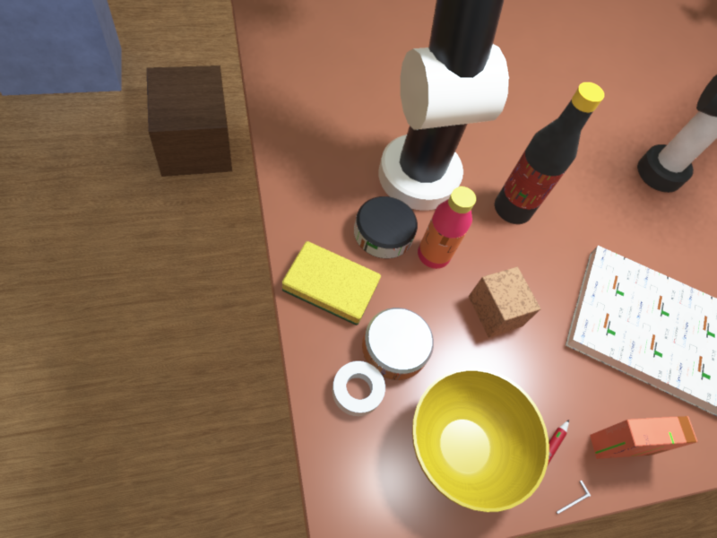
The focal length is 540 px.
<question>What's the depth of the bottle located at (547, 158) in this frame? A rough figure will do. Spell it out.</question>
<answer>six hundred eighty millimetres</answer>
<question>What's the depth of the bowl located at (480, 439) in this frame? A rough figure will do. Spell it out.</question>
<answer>six hundred thirty-seven millimetres</answer>
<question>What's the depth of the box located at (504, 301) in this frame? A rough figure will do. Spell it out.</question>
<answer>six hundred sixty-eight millimetres</answer>
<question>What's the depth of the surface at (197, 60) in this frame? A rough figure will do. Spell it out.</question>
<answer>two thousand one hundred seventy-four millimetres</answer>
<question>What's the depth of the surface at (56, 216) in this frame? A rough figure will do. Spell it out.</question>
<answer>one thousand seven hundred fifty-eight millimetres</answer>
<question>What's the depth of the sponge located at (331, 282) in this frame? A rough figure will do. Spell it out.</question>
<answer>six hundred eighty-six millimetres</answer>
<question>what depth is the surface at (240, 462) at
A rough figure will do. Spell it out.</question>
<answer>one thousand four hundred seventy-nine millimetres</answer>
